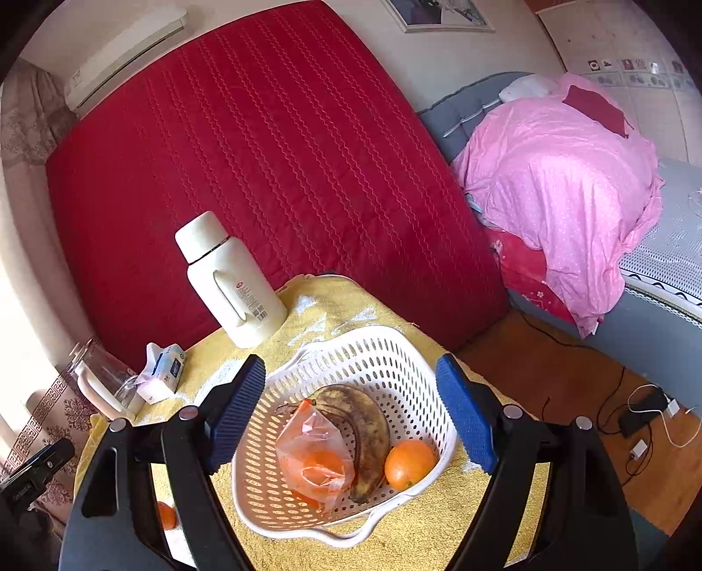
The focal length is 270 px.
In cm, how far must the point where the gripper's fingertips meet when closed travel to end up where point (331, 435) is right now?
9.1

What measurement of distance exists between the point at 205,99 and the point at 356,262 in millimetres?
959

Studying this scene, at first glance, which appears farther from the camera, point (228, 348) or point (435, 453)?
point (228, 348)

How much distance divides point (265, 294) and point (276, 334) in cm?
7.6

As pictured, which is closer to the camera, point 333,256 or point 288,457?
point 288,457

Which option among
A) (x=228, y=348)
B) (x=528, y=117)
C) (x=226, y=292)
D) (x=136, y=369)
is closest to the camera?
(x=226, y=292)

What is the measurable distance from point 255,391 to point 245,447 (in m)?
0.127

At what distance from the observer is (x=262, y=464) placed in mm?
181

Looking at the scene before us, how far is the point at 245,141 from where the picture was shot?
0.882 meters

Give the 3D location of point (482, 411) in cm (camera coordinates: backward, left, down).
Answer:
(-7.4, -4.5, 4.1)

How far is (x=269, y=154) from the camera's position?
0.908 m

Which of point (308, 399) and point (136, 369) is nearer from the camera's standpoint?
point (308, 399)

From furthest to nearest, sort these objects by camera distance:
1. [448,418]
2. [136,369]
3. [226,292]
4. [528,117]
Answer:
[136,369]
[528,117]
[226,292]
[448,418]

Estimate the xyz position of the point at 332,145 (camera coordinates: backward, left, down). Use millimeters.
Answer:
(-944, 60, -554)

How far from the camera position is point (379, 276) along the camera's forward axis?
1.028 m

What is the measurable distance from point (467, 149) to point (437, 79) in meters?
0.531

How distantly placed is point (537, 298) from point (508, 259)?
21.6 cm

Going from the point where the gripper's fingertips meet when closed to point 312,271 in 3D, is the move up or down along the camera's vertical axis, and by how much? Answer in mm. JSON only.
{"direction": "up", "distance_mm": 99}

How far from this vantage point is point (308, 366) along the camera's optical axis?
0.813 feet

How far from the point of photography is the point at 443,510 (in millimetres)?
134

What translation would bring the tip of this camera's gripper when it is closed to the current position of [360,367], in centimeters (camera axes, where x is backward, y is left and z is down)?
(-12.4, -1.1, 4.1)

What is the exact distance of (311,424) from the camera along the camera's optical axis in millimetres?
186

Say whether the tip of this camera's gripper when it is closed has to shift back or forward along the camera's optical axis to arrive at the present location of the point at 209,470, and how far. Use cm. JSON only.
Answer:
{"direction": "back", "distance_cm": 7.0}

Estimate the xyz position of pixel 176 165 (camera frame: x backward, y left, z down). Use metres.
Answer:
(-0.832, 0.681, -0.487)

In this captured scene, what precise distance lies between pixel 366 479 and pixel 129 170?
4.219 feet

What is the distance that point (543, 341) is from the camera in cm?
90.2

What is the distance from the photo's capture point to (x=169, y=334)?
0.938 m
